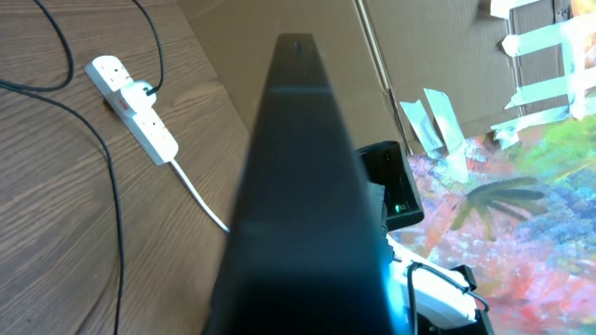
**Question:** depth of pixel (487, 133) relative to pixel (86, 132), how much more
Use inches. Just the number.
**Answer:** 15.3

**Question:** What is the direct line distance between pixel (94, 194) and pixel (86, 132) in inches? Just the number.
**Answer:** 3.9

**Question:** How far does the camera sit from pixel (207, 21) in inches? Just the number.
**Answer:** 32.7

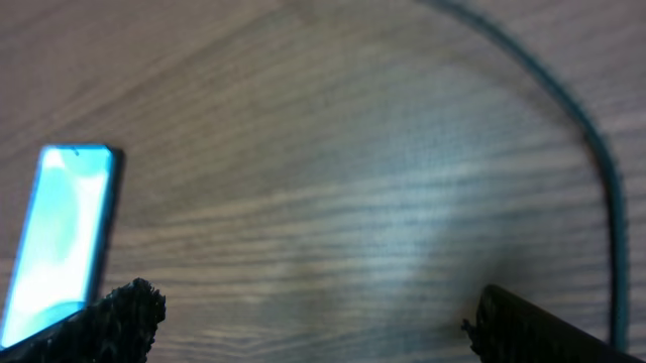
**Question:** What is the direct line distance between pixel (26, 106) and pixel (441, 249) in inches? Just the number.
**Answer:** 13.4

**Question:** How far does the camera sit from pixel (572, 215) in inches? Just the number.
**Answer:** 5.3

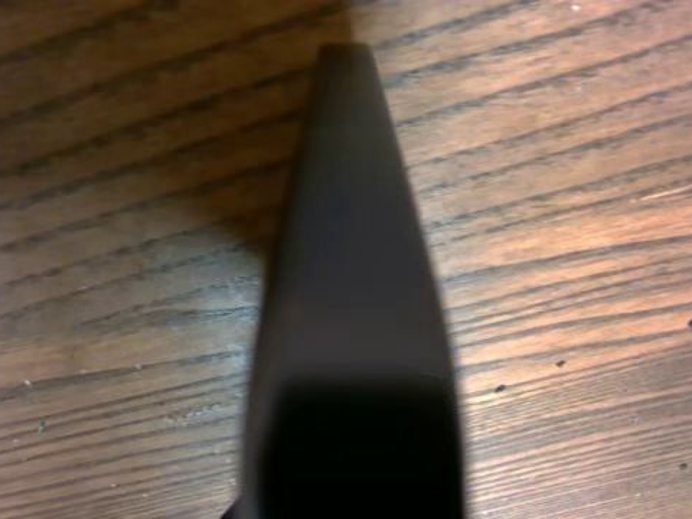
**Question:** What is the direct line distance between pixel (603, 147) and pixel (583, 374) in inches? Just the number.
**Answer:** 2.7

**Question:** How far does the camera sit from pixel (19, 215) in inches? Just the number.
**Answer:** 3.3

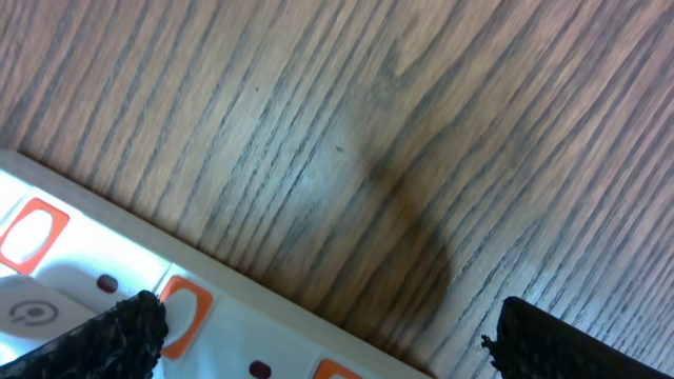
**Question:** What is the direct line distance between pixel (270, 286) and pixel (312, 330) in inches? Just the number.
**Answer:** 0.9

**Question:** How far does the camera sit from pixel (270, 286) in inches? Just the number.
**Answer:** 4.9

